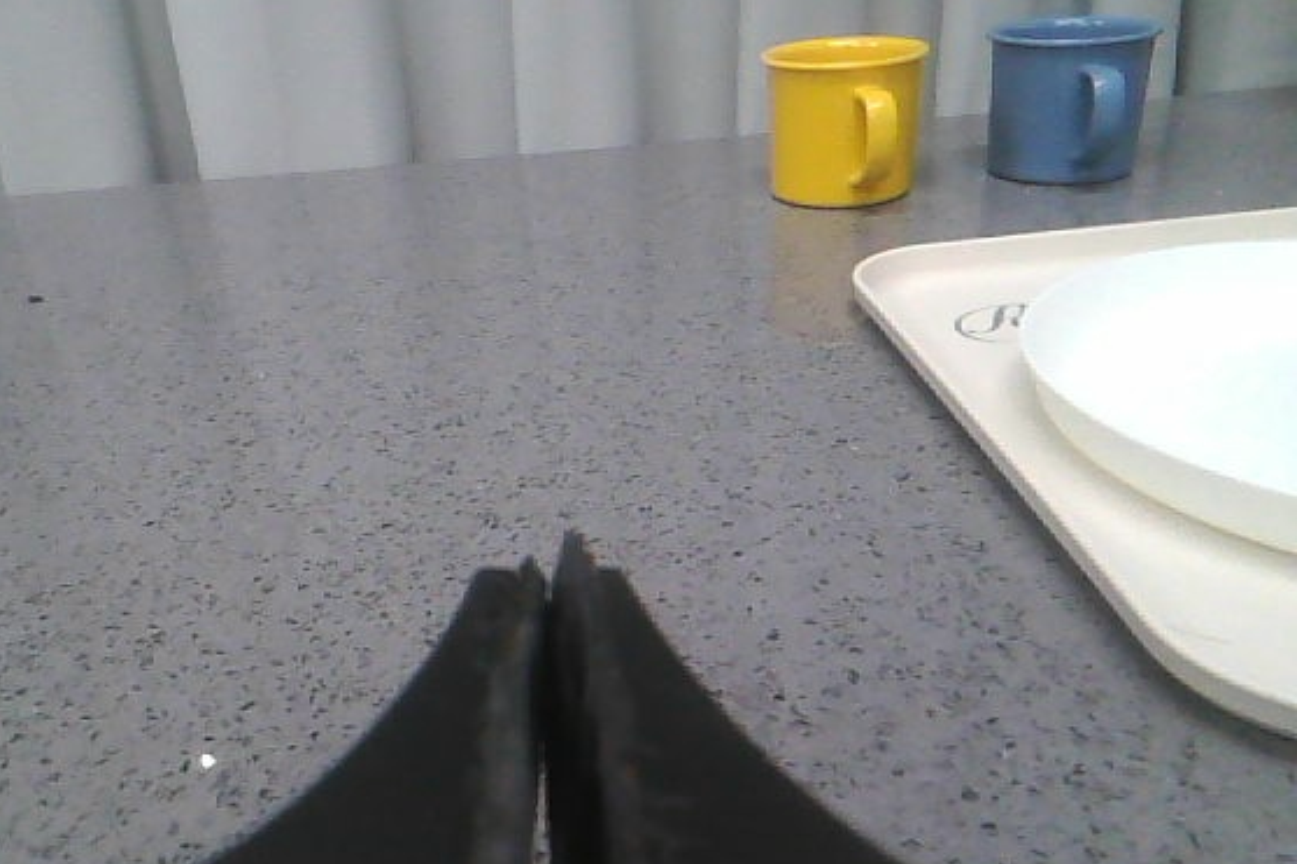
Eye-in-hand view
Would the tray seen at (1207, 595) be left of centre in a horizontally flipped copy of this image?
Yes
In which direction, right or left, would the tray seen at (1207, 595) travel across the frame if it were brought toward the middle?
Left
